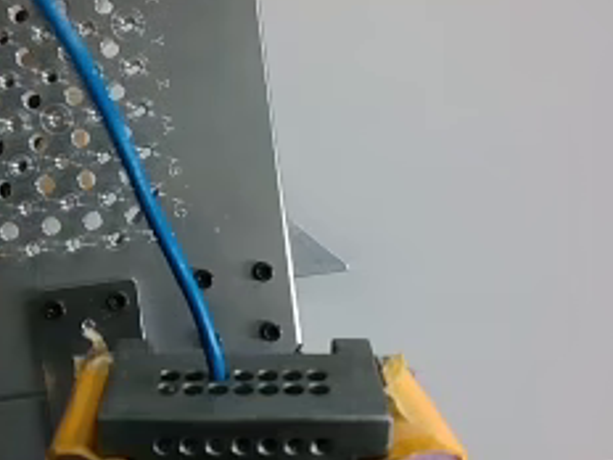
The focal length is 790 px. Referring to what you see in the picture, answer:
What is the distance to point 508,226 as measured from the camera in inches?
17.38

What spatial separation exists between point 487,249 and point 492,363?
6.3 centimetres

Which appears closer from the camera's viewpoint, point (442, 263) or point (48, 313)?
point (48, 313)

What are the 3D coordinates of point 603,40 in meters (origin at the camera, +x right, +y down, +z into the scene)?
(0.155, -0.099, 0.444)

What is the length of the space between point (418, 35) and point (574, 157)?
0.351ft

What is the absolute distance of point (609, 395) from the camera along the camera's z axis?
1.503 feet

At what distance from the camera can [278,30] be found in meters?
0.410

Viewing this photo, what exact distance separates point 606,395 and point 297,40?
0.258 metres

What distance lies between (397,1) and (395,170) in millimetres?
86

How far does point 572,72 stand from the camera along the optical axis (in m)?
0.442

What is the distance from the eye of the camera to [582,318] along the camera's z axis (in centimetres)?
45.2

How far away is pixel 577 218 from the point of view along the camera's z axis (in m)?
0.448

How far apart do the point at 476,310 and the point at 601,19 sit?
16.5cm

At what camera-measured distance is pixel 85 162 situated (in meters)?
0.375

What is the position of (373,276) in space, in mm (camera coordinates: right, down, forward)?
(36, 25, 429)

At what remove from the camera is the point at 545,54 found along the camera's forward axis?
43.9 cm

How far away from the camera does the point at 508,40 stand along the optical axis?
1.427 feet

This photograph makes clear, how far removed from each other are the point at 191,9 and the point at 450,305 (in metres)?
0.205

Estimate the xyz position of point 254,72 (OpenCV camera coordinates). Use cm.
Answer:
(-2.5, -7.6, 38.9)

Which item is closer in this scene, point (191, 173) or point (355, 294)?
point (191, 173)

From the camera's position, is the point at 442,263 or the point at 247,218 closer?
the point at 247,218
